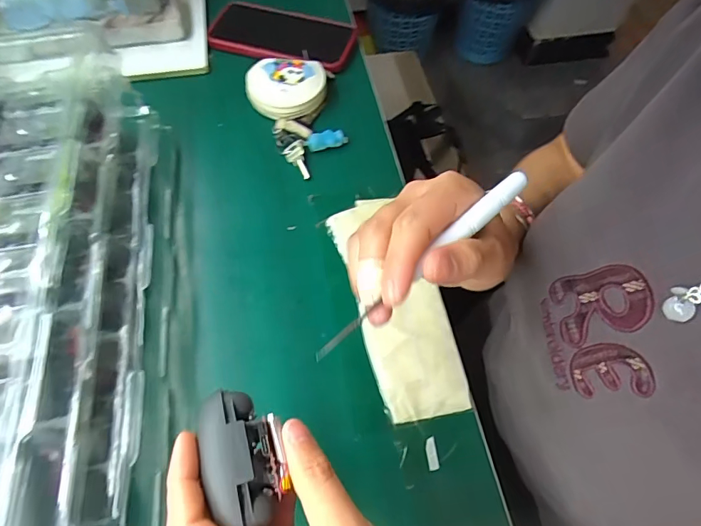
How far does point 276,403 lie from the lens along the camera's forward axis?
0.313 meters

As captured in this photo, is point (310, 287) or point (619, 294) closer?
point (619, 294)

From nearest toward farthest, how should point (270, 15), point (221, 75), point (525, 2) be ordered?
point (221, 75), point (270, 15), point (525, 2)

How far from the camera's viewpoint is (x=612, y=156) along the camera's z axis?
26.0 cm

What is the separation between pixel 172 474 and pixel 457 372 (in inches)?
8.29

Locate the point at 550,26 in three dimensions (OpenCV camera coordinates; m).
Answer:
(0.585, -0.699, 1.314)

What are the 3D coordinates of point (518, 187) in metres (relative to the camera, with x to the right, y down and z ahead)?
(0.084, -0.038, 0.224)

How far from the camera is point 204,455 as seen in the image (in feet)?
0.619

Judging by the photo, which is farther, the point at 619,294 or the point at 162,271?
the point at 162,271

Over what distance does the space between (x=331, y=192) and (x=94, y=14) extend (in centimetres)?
32.7

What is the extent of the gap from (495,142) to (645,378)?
1.384 metres

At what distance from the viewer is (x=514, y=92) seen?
1.415 metres

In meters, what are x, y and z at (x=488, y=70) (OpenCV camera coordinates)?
(0.429, -0.604, 1.388)

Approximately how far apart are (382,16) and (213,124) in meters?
0.965

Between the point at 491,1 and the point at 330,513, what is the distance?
1410 mm

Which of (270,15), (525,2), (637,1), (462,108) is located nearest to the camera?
(270,15)

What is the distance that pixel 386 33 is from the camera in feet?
4.092

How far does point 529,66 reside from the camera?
1387 millimetres

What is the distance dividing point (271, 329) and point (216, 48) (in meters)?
0.357

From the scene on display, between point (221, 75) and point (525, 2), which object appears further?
point (525, 2)

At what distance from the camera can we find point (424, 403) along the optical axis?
31.5 cm

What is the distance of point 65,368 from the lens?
25.6cm

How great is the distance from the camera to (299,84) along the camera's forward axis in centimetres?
43.7
